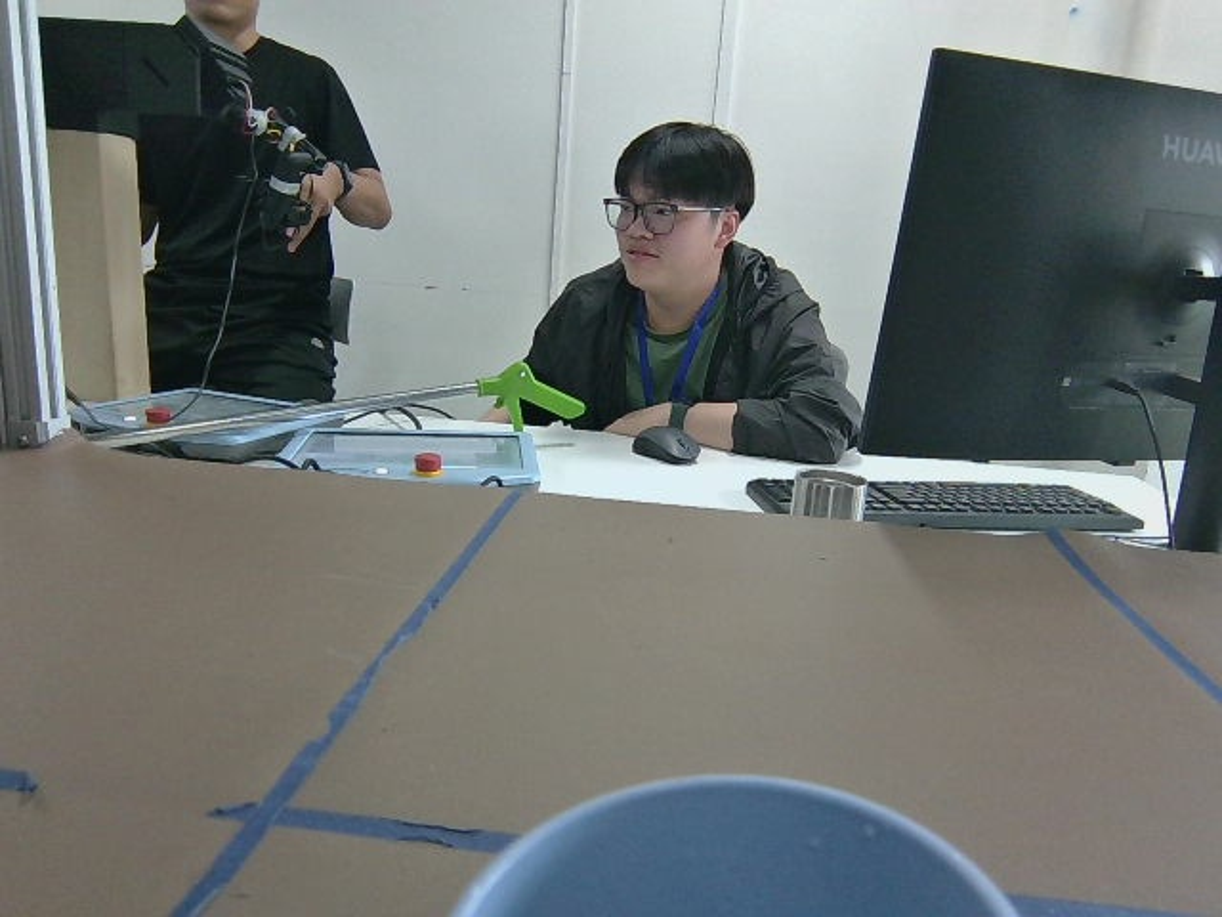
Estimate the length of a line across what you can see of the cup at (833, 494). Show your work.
Actual size ~ 5.6 cm
Opposite edges: (792, 490), (864, 497)
Size in pixels = sqrt((864 - 792)**2 + (497 - 490)**2) = 72 px
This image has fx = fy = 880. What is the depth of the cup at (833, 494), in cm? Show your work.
Depth = focal length * actual size / size in pixels = 880 * 5.6 / 72 = 68.4 cm
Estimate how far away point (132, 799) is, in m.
0.302
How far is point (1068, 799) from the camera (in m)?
0.339
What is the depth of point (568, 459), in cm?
120.4
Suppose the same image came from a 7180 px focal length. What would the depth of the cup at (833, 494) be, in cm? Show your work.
Depth = focal length * actual size / size in pixels = 7180 * 5.6 / 72 = 558.4 cm
